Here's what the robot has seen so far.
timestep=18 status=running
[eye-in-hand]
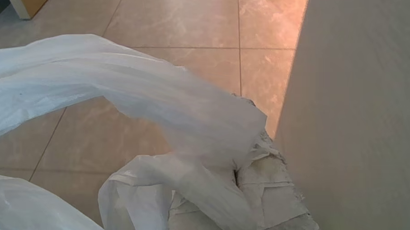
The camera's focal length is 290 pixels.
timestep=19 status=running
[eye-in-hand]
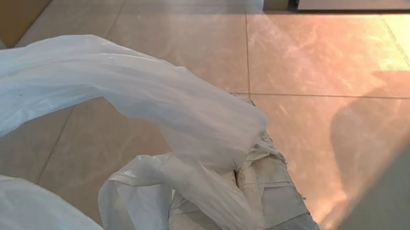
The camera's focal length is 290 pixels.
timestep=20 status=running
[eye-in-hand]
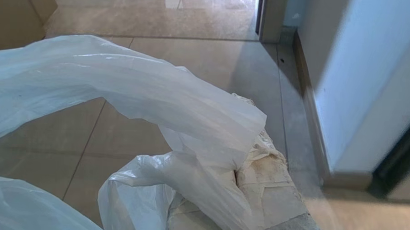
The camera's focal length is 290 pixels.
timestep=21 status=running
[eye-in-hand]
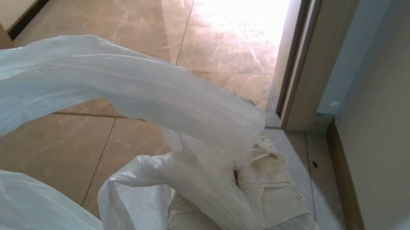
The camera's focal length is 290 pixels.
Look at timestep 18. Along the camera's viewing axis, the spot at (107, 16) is 1.440 meters out.
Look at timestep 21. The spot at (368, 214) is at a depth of 0.651 meters.
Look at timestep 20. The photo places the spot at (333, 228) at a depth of 0.726 meters.
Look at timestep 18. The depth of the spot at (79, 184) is 0.814 meters.
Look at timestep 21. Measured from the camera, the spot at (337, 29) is 0.661 meters away.
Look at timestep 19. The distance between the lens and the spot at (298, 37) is 1.257 meters.
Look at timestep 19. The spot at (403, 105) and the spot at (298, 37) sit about 0.488 meters from each other.
